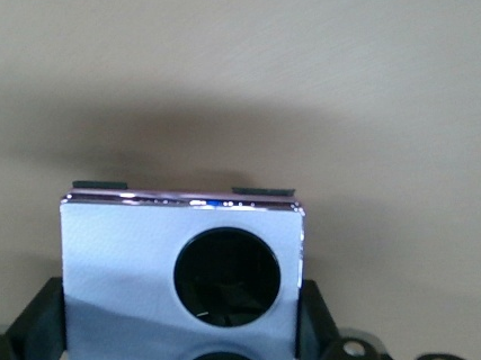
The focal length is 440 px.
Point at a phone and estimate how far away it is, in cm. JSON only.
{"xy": [183, 280], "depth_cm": 13.7}
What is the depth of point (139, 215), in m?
0.134
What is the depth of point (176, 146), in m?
0.185
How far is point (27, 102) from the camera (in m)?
0.187
